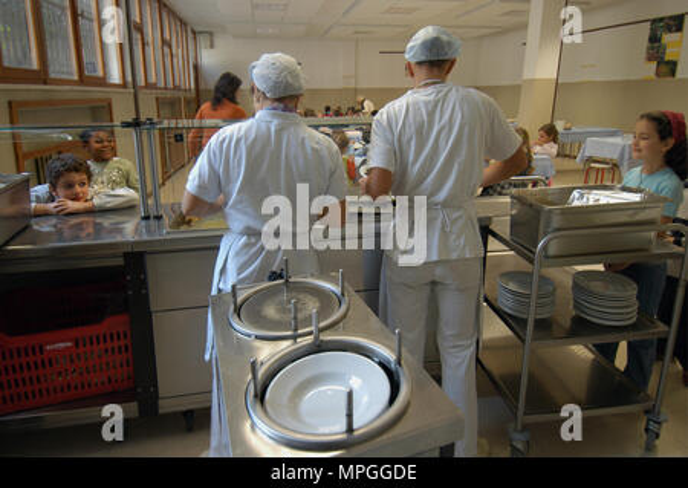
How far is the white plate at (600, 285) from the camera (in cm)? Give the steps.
Edges: (572, 280), (637, 288)
Real size ≈ 25.2 cm
Size in the image = sqrt((637 - 572)^2 + (288 - 280)^2) = 65 px
Focal length ≈ 460 px
Depth = focal length * real size / size in the image = 460 * 25.2 / 65 = 178.3 cm
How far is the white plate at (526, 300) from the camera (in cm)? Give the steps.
Edges: (497, 299), (554, 302)
Real size ≈ 22.4 cm
Size in the image = sqrt((554 - 497)^2 + (302 - 299)^2) = 57 px
Depth = focal length * real size / size in the image = 460 * 22.4 / 57 = 180.8 cm
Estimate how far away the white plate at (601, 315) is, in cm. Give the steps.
Edges: (573, 311), (637, 315)
Real size ≈ 23.8 cm
Size in the image = sqrt((637 - 573)^2 + (315 - 311)^2) = 64 px
Depth = focal length * real size / size in the image = 460 * 23.8 / 64 = 171.1 cm
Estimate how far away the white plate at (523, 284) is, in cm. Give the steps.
Edges: (497, 280), (555, 287)
Real size ≈ 23.2 cm
Size in the image = sqrt((555 - 497)^2 + (287 - 280)^2) = 58 px
Depth = focal length * real size / size in the image = 460 * 23.2 / 58 = 184.0 cm
